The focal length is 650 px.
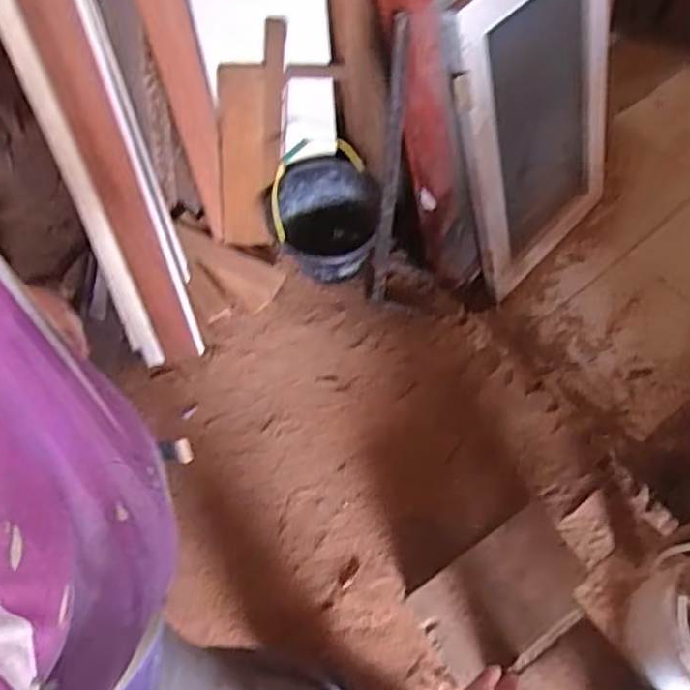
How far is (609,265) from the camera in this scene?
194.6 centimetres

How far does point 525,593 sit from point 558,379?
30.38 inches

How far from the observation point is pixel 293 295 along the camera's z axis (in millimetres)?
1692

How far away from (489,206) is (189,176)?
779 mm

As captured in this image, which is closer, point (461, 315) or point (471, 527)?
point (471, 527)

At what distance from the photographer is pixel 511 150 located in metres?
1.885

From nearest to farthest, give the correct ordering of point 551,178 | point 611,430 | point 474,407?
1. point 474,407
2. point 611,430
3. point 551,178

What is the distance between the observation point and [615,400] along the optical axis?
169.4cm

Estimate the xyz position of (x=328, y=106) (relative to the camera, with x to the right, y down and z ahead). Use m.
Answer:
(-0.039, -0.578, 1.560)

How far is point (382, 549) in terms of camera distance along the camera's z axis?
1.369 meters

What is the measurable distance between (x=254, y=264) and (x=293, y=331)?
22.4 centimetres

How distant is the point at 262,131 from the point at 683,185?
4.747ft

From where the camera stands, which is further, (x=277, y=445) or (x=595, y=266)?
(x=595, y=266)

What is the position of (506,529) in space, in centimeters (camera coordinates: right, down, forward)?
(29.5, 33.6, 118.2)

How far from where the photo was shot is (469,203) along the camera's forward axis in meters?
1.625

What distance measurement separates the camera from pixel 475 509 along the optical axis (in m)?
1.375

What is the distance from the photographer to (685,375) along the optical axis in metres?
1.682

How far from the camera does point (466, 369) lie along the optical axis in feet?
5.078

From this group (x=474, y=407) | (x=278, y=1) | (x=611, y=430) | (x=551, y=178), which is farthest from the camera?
(x=551, y=178)

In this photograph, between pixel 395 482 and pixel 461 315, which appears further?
pixel 461 315

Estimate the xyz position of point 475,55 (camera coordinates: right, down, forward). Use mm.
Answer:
(268, -592, 1297)

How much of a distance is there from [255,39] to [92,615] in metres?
1.315

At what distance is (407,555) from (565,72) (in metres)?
1.348
